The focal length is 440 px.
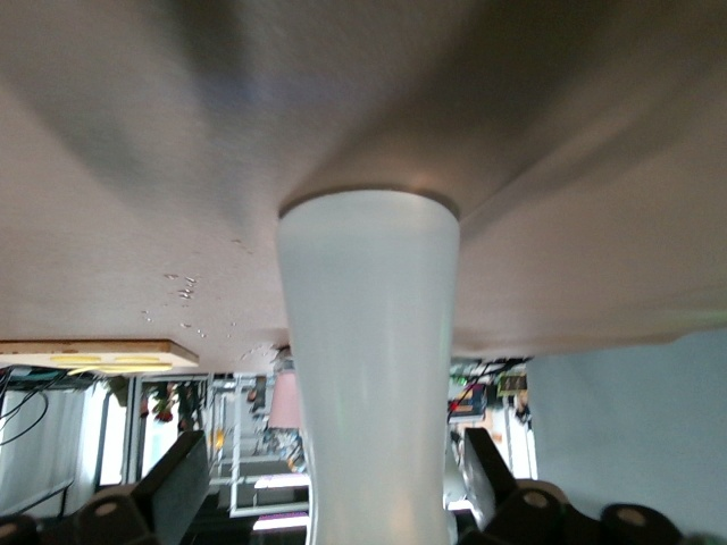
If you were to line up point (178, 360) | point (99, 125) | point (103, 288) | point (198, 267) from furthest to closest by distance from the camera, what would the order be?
point (178, 360)
point (103, 288)
point (198, 267)
point (99, 125)

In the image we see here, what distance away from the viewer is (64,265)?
0.215 m

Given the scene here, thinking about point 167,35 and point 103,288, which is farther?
point 103,288

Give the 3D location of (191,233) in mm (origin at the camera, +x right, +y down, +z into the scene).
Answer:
(-71, -17, 177)

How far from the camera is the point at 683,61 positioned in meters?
0.087

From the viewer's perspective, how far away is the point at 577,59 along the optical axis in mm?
86

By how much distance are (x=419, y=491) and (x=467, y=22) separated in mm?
142

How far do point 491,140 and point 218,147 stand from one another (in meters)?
0.071

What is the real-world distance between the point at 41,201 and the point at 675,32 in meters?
0.176

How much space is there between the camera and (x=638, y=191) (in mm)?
149

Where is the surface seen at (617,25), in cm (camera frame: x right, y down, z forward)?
(4.5, -4.4, 7.8)

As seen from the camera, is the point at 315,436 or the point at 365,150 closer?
the point at 365,150

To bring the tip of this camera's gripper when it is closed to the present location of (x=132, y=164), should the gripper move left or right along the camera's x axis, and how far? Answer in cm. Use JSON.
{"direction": "left", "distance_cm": 5.4}

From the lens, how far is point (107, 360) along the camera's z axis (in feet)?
2.026

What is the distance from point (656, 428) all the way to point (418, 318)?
172.9cm

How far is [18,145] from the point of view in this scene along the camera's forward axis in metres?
0.110

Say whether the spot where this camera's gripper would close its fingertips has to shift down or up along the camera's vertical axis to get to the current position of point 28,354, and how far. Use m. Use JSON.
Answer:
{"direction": "down", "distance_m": 0.038}

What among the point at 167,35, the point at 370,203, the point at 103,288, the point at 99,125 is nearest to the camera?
the point at 167,35

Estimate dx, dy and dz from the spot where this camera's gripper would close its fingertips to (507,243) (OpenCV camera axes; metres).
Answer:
(0.076, -0.074, 0.039)

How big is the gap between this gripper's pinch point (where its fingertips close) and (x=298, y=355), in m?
0.033

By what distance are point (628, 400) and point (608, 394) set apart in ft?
0.337

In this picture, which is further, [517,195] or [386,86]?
[517,195]

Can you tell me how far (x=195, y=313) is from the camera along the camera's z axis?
37.7 cm

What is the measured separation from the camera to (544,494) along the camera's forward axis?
4.11 inches

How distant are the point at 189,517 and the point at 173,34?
13.1 cm

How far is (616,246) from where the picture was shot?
0.215 meters

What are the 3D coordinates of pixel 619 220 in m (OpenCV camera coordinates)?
(0.103, -0.022, 0.178)
